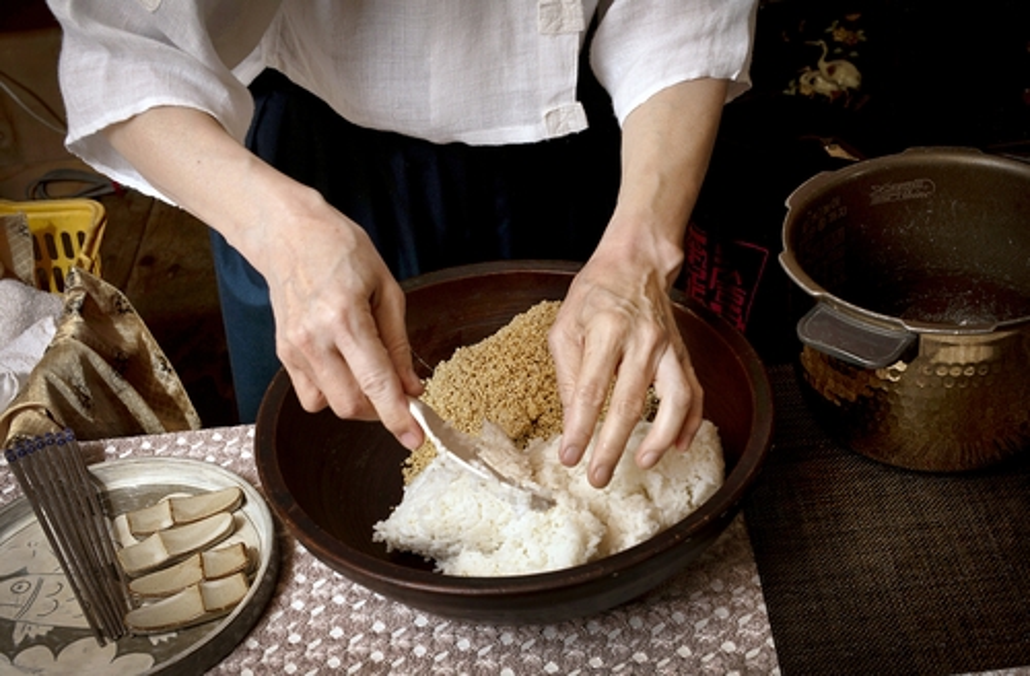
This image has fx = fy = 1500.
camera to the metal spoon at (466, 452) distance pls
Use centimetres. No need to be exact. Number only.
108
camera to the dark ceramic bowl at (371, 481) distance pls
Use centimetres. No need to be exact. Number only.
119
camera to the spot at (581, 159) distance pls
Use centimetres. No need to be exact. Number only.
143
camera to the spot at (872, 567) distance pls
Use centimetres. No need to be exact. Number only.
113
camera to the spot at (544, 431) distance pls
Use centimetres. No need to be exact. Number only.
119
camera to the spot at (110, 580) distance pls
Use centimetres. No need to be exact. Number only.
111
